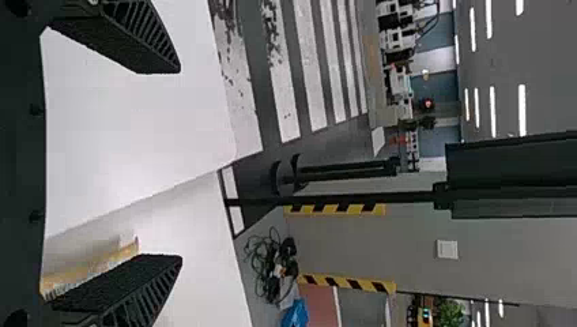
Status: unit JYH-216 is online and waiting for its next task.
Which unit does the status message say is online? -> JYH-216
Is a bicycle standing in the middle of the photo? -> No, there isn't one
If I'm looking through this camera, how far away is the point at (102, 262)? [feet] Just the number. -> 1.2
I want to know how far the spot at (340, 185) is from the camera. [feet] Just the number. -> 8.8
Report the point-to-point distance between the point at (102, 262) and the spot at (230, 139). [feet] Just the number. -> 1.0
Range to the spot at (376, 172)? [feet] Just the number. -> 6.7
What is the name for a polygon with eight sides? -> A polygon with eight sides is called an octagon.
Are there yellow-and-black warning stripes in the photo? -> Yes, there are
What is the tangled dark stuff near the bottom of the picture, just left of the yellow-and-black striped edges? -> A pile of cables
